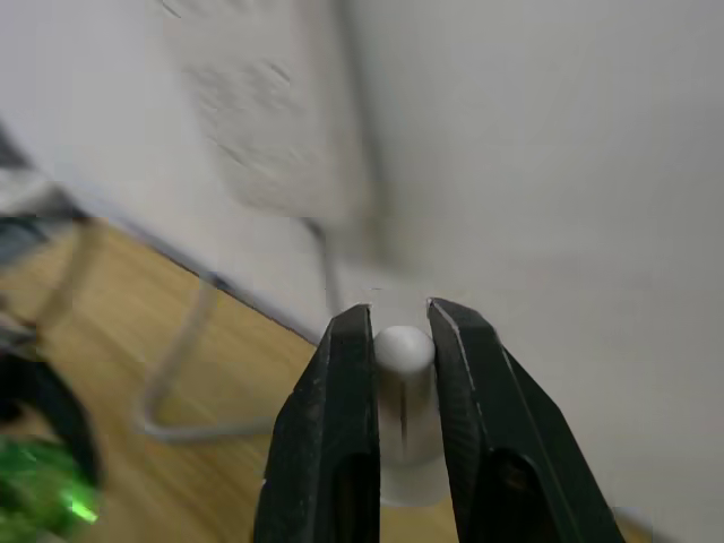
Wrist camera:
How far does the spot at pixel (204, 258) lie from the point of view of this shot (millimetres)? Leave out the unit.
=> 479
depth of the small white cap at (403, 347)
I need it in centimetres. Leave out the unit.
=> 9
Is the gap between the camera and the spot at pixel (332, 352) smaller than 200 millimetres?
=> Yep
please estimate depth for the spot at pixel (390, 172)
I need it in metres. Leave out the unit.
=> 0.22
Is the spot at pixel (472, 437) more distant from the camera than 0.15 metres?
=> Nope
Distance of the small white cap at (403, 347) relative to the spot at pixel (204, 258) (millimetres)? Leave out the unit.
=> 431
